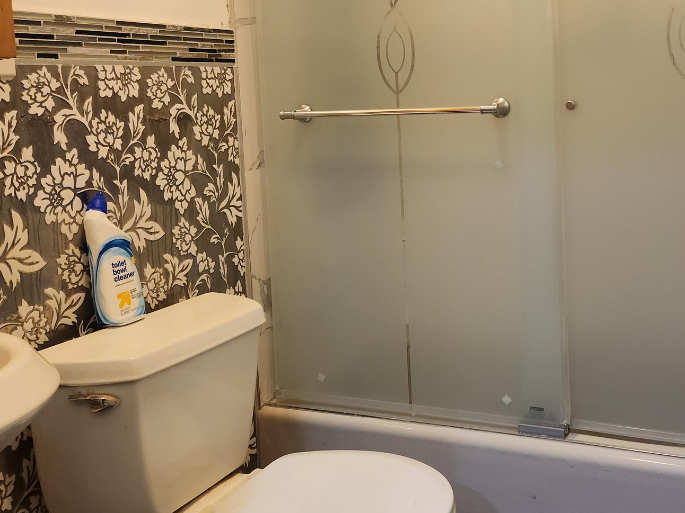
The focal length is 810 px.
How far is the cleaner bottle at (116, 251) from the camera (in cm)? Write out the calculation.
Opposite edges: (96, 191), (123, 325)
True span ≈ 25.7 cm
Apparent span = sqrt((123 - 96)^2 + (325 - 191)^2) = 137 px
Depth = focal length * true span / apparent span = 810 * 25.7 / 137 = 151.9 cm
